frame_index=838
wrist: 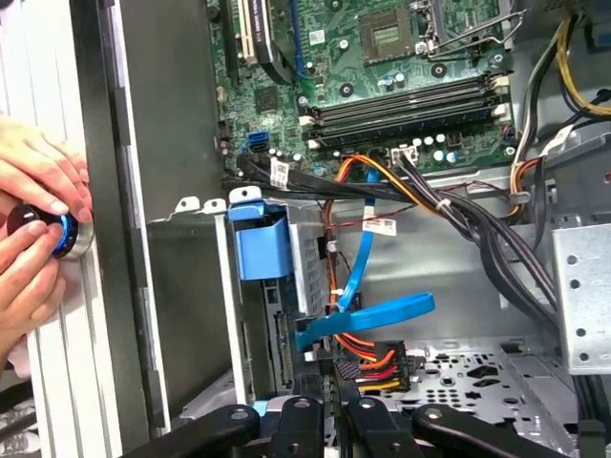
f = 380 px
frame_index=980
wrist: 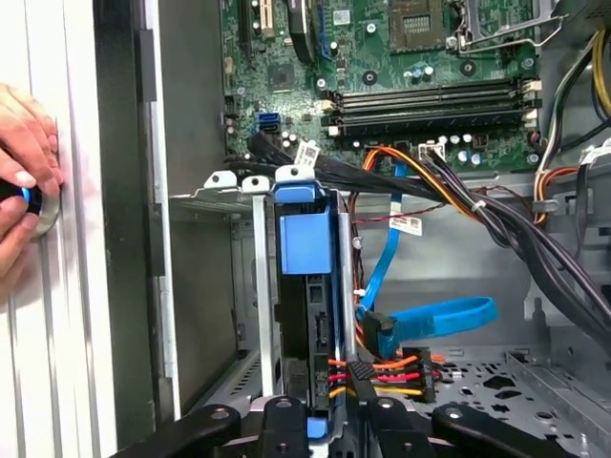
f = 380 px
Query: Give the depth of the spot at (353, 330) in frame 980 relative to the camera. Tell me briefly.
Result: The spot at (353, 330) in frame 980 sits about 17.6cm away.
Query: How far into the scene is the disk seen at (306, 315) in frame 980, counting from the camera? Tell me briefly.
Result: Roughly 17.2cm from the viewpoint.
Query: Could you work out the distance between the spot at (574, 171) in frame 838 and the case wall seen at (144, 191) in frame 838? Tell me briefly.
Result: About 23.7cm apart.
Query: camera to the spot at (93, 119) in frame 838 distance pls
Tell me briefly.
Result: Depth: 19.9cm.
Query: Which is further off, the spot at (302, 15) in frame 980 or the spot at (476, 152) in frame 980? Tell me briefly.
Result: The spot at (476, 152) in frame 980 is further away.
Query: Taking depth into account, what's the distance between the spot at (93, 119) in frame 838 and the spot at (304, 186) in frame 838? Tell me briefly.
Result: Roughly 13.3cm in a straight line.
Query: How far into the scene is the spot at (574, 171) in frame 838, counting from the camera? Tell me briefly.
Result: About 20.2cm.
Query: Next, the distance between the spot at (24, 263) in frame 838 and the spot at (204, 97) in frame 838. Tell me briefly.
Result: Close to 23.0cm.
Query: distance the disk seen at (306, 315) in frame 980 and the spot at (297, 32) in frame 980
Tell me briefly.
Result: Around 18.0cm, point to point.
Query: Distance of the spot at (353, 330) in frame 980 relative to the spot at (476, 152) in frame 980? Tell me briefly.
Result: Approximately 19.1cm.
